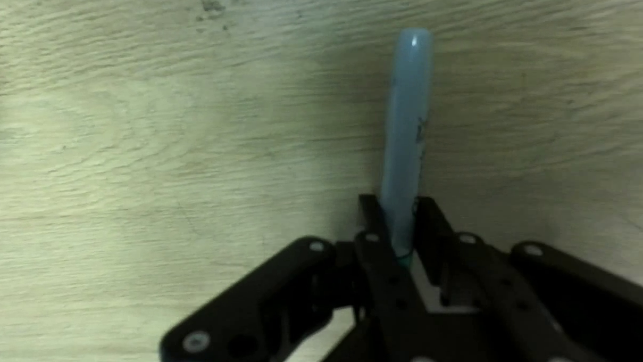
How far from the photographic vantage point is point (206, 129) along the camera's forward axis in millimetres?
189

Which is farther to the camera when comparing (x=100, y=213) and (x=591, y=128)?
(x=100, y=213)

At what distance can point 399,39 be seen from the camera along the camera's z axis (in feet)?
0.476

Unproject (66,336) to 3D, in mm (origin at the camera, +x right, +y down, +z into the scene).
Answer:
(-174, 106, 264)

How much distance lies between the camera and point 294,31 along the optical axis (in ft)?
0.543

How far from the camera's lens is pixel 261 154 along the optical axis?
192 mm

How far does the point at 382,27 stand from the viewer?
0.531 feet

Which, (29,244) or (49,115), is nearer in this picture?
(49,115)

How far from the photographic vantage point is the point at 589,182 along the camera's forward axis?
18.4 centimetres

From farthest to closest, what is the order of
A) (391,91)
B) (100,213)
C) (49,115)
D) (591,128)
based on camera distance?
(100,213)
(49,115)
(591,128)
(391,91)

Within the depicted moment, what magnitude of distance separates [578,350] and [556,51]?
13.0cm

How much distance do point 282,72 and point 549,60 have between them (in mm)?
112

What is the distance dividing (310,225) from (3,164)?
0.548ft

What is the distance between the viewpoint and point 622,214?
0.189 m

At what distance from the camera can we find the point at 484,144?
0.590ft

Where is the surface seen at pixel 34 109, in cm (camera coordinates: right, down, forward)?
(-14.1, -3.5, 19.2)

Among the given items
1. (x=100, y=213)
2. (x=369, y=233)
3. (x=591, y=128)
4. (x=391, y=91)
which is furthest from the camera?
(x=100, y=213)

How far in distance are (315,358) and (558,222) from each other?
0.163 meters

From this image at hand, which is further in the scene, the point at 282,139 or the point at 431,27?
the point at 282,139

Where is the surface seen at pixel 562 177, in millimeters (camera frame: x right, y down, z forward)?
(113, -2, 184)

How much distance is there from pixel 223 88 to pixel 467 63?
0.108 m

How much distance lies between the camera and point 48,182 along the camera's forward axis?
0.687ft
